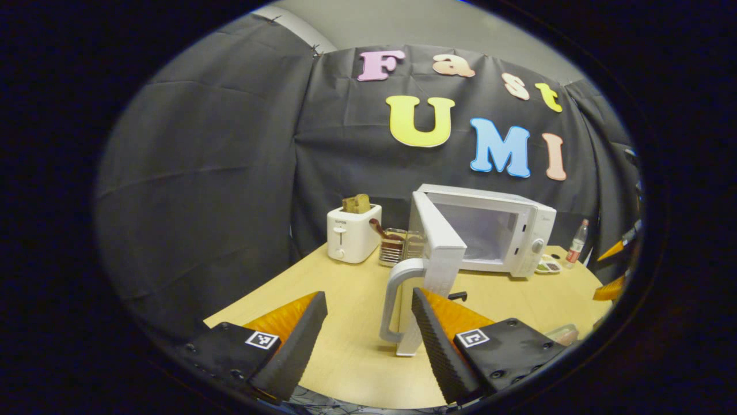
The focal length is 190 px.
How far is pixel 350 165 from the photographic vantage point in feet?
2.98

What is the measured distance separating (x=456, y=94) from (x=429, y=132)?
1.102 ft

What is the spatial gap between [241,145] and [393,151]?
2.320ft

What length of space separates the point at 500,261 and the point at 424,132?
741 mm

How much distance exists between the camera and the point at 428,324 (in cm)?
9.0

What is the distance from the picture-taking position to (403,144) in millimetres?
838

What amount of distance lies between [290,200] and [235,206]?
1.110 feet

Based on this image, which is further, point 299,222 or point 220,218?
point 299,222

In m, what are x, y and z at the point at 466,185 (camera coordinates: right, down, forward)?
(0.492, -0.150, 0.831)

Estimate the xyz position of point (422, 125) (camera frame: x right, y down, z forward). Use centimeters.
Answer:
(27.2, -50.0, 81.3)

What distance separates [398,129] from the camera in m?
0.82

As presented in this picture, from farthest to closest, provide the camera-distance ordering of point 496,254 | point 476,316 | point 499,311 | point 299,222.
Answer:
point 299,222 > point 496,254 > point 499,311 > point 476,316

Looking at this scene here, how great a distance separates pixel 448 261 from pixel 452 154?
0.84 metres

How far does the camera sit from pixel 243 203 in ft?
2.13

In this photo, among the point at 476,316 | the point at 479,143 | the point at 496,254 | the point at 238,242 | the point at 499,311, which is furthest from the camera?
the point at 479,143

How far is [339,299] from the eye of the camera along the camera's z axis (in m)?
0.40

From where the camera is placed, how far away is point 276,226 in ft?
2.78

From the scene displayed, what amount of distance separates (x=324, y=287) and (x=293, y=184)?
713mm

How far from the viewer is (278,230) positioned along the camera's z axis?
2.824ft

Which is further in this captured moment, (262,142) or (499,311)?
(262,142)

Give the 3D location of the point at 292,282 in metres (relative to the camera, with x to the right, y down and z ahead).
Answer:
(-0.212, 0.222, 0.443)

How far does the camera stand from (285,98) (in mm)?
730
